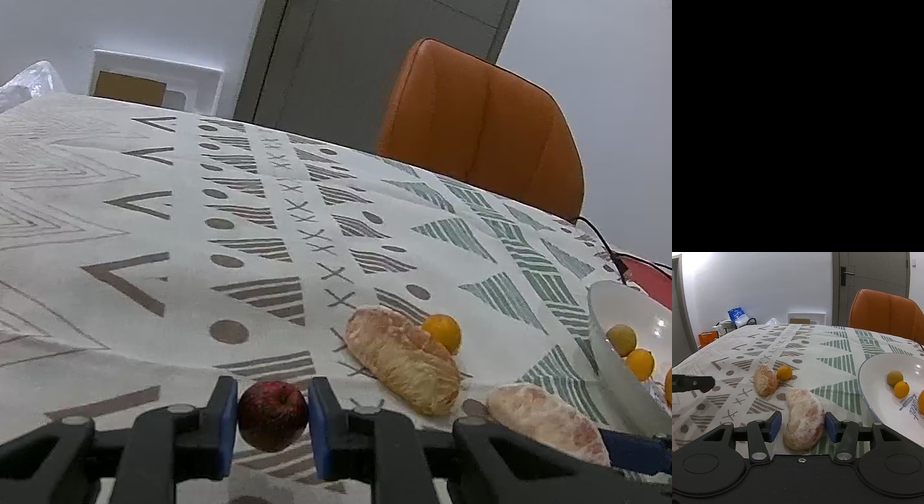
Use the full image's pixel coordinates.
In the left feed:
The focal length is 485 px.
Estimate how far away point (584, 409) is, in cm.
25.1
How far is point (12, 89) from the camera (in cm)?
129.9
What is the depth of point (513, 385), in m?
0.23
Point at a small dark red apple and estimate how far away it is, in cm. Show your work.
Position in the image: (272, 415)
Endpoints: (272, 380), (272, 452)
Apparent size = 452 - 380 = 72 px
True size ≈ 2.0 cm
Distance = focal length * true size / apparent size = 485 * 2.0 / 72 = 13.5 cm
